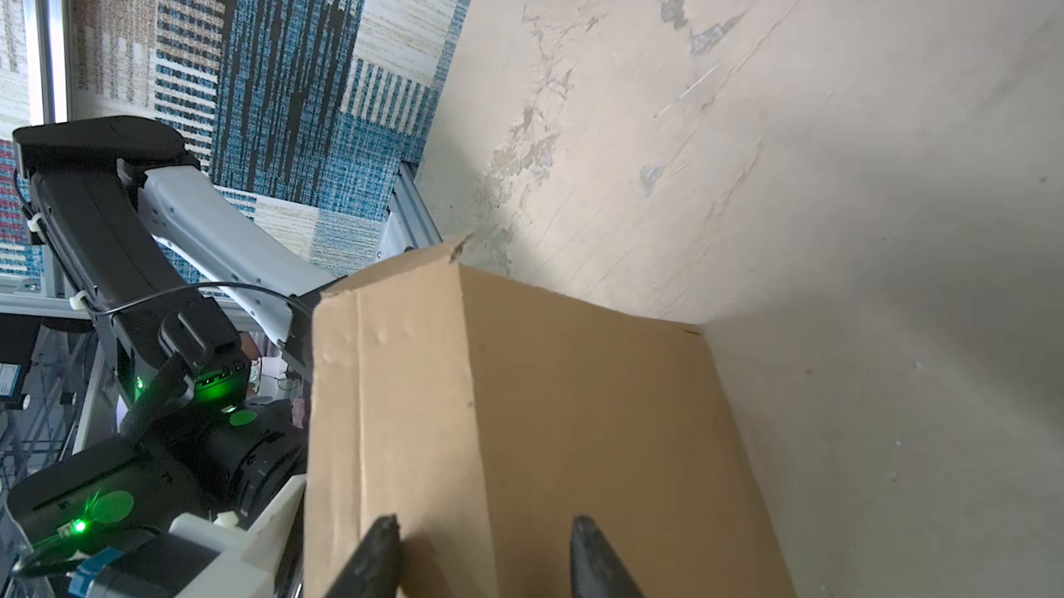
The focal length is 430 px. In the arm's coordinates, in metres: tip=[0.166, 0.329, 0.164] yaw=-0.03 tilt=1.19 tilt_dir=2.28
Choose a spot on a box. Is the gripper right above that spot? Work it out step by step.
Box: pixel (434, 434)
Where the gripper would land: (480, 544)
Gap right in the image ≈ -0.004 m
Gap up in the image ≈ 0.022 m
Image right, in the arm's axes = (cos(yaw), sin(yaw)) = (cos(-0.03), sin(-0.03)) = (1.000, -0.030)
Image up, in the arm's axes = (-sin(yaw), cos(yaw)) = (0.030, 1.000)
Move = gap right · image right + gap up · image up = -0.004 · (1.000, -0.030) + 0.022 · (0.030, 1.000) = (-0.003, 0.022) m
New position = tip + move = (0.166, 0.329) + (-0.003, 0.022) = (0.163, 0.351) m
Length of the move = √((-0.003)² + 0.022²) = 0.022 m
Lined up (within 0.02 m)? 0.022 ≥ 0.02, so no
